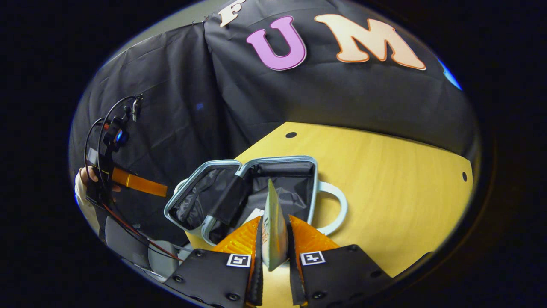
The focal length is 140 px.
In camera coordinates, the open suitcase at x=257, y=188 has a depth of 0.405 m.
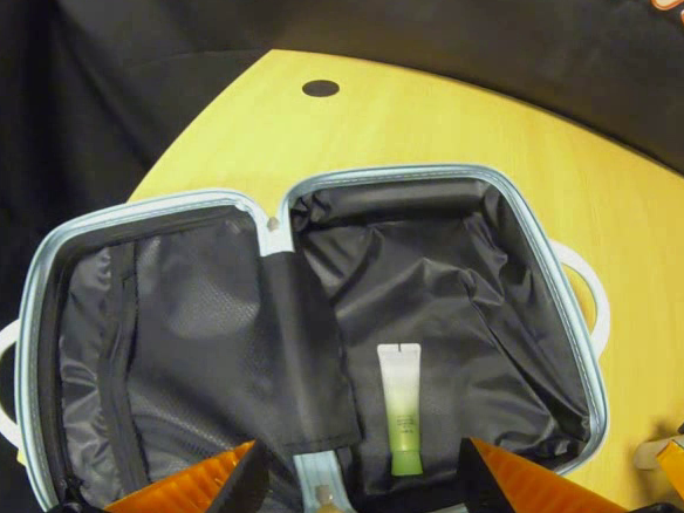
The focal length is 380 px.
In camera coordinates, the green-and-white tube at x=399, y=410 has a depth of 0.263 m.
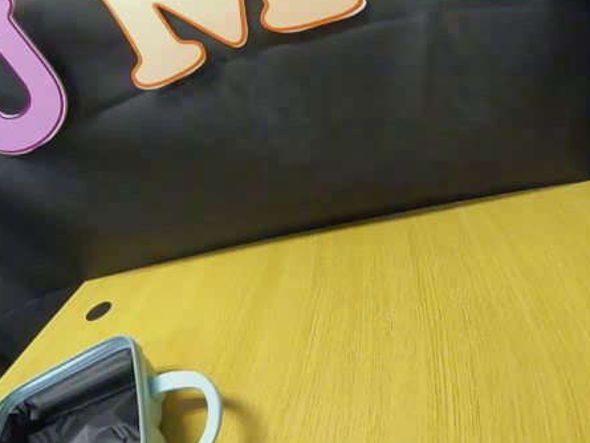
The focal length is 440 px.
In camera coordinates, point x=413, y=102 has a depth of 0.621 m.
